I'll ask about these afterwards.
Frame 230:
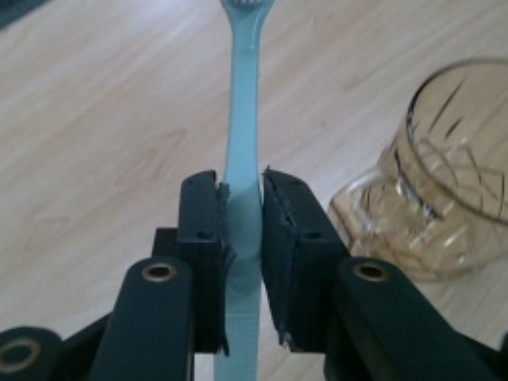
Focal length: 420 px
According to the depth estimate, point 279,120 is 300 mm from the camera.
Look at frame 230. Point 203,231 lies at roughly 81 mm from the camera.
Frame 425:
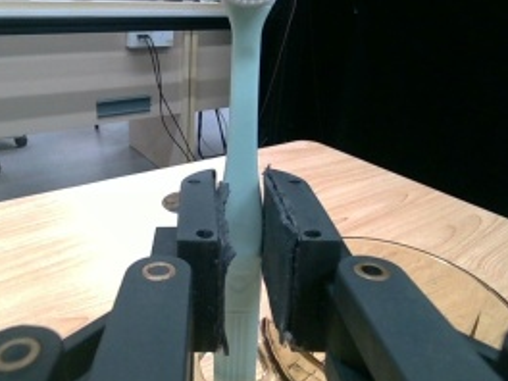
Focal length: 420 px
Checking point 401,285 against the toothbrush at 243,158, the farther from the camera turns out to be the toothbrush at 243,158.
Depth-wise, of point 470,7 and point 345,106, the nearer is point 470,7.
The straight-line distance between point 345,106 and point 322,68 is 180 mm.
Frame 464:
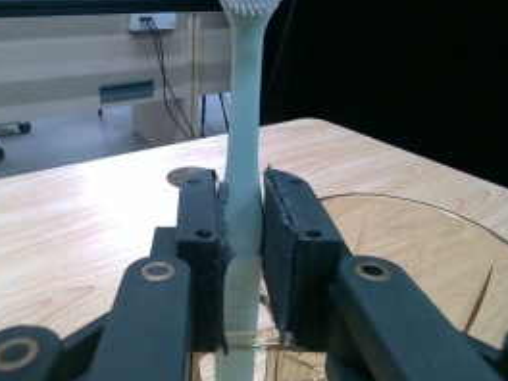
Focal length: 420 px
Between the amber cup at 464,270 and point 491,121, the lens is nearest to the amber cup at 464,270.
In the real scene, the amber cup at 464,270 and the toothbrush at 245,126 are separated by 103 mm, point to point.
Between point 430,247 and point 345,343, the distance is 102 mm.
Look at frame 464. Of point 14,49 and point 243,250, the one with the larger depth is point 14,49.
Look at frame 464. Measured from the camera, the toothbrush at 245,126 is 101 mm away.
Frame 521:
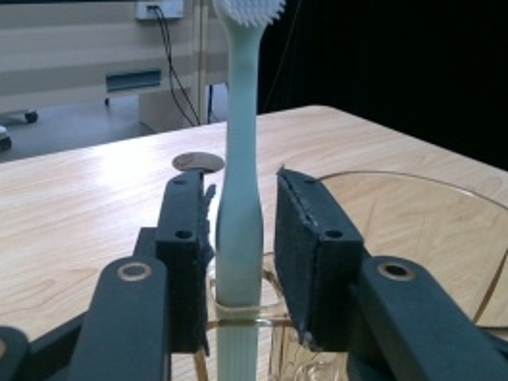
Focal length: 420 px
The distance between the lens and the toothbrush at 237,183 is 97 mm.
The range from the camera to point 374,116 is 1486 mm.
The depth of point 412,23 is 1298 mm.
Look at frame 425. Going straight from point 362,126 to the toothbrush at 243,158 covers 1451 mm.
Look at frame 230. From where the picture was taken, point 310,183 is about 278 mm away.
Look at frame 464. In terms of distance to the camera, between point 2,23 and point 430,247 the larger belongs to point 2,23.
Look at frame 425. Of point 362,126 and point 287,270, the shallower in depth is point 287,270.
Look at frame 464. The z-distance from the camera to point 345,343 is 76 mm.
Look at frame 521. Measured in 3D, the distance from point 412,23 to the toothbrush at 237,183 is 1380 mm.
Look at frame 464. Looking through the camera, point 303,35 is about 1485 mm away.
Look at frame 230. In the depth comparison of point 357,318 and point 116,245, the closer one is point 357,318.
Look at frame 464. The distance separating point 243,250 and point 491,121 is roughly 1240 mm.
